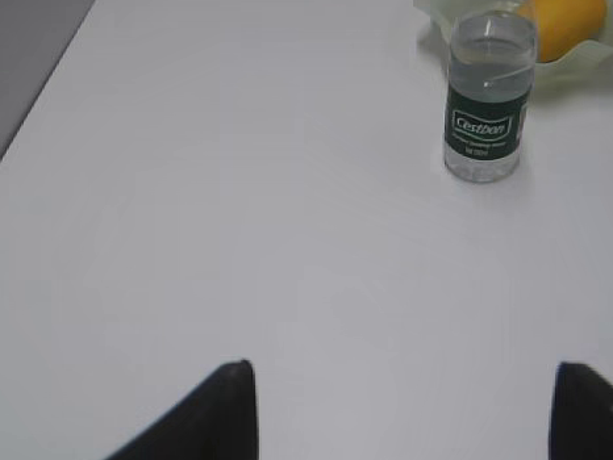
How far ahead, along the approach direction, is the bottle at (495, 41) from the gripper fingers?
About 31.9 cm

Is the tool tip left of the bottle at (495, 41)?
Yes

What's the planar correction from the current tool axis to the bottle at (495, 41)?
Right: 6.1 cm and up: 4.6 cm

